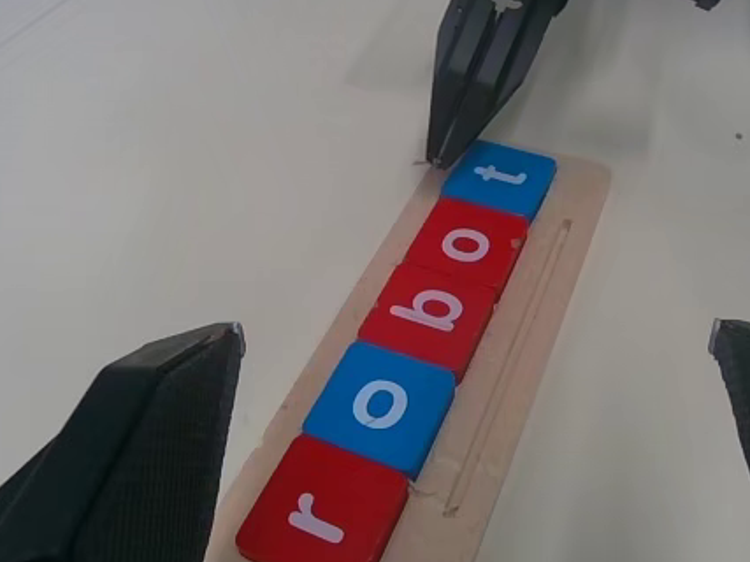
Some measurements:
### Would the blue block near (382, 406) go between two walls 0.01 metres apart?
No

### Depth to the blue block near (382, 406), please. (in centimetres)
17.4 centimetres

